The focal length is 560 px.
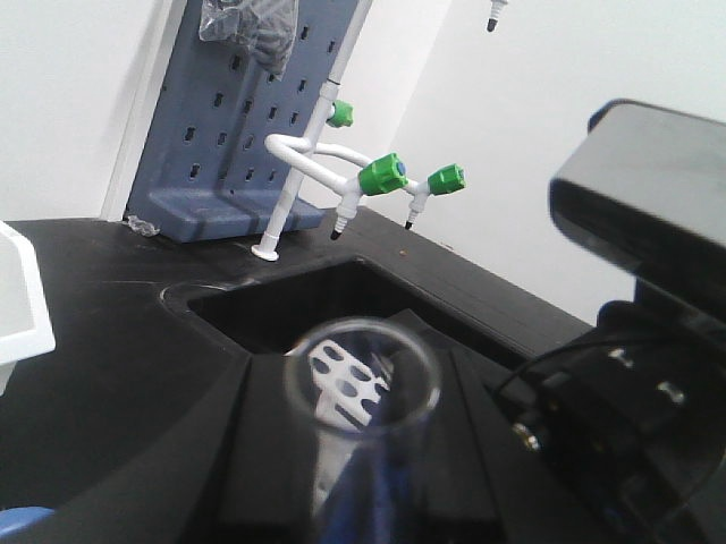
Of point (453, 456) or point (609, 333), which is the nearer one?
point (453, 456)

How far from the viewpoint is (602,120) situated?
11.8 centimetres

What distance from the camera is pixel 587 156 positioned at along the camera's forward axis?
113 mm

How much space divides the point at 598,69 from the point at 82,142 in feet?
3.52

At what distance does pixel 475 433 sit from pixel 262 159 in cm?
91.2

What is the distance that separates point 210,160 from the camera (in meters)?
0.85

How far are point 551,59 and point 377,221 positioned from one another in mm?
553

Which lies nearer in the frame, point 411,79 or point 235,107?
point 235,107

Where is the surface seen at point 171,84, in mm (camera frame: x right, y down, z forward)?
(-226, -217, 722)

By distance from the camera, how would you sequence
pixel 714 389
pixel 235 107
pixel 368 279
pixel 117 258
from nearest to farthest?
1. pixel 714 389
2. pixel 117 258
3. pixel 235 107
4. pixel 368 279

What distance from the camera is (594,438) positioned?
0.12m

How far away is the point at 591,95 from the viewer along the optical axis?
124.5cm

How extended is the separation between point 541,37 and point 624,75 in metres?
0.20

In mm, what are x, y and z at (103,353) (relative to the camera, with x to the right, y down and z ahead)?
(-216, 91, 499)

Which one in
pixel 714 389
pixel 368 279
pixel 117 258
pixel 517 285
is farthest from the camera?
pixel 517 285

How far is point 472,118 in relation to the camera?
1.37 meters

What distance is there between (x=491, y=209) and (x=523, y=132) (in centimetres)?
19.8

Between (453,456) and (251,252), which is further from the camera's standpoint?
(251,252)

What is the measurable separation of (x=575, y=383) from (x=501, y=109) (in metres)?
1.31

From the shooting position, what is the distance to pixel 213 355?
1.858 feet

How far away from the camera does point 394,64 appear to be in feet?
4.20

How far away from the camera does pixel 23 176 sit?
638 mm

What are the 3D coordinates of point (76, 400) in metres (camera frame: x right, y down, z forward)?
(-0.208, 0.115, 0.432)
